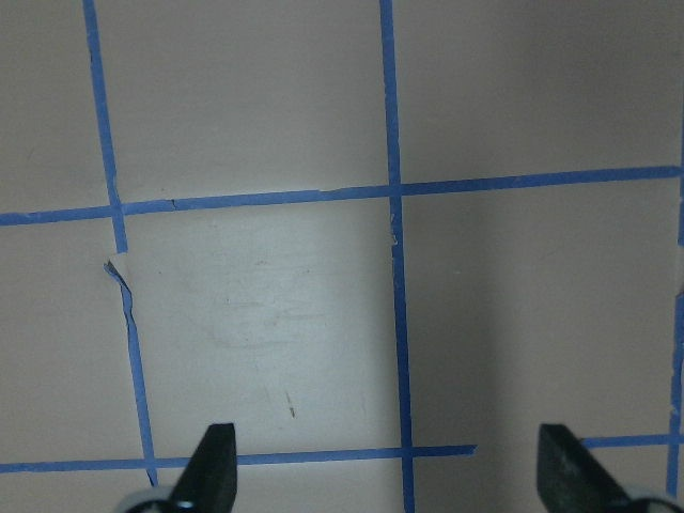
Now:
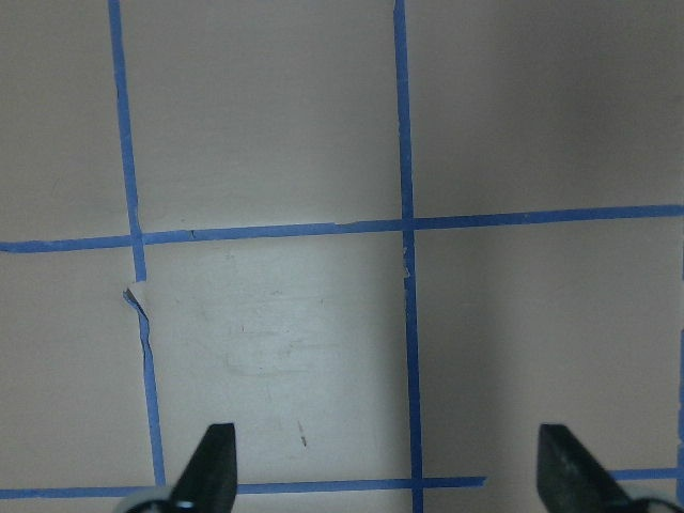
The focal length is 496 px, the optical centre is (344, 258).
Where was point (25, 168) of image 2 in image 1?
out of view
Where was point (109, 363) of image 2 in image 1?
[93, 337]
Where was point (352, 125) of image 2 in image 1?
[335, 87]
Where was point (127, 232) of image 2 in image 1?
[106, 203]
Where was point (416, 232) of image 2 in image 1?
[403, 198]
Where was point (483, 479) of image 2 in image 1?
[474, 447]
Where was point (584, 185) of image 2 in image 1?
[577, 146]
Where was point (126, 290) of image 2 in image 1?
[107, 262]
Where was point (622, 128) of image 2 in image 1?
[617, 86]
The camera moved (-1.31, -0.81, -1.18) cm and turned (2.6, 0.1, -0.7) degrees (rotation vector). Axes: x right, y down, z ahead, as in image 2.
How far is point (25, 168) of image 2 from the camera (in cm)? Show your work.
Match in image 1: out of view, so can't triangulate
Estimated depth ≈ 44.0 cm
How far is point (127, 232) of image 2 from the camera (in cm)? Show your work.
Match in image 1: (106, 203)
Lens distortion: small
Corrected for the turn = (106, 203) rotated by (-2.6, -0.1, 0.7) degrees = (106, 223)
Disparity in x = 106 - 127 = -21 px
Pixels from centre = 106 - 344 = -238 px
Depth = (focal length × move right - pixels from centre × move ahead) / disparity = (496 × (-1.31) - (-238) × (-1.18)) / (-21) = (-649.76 - 280.84) / (-21) = -930.6 / (-21) = 44.3 cm
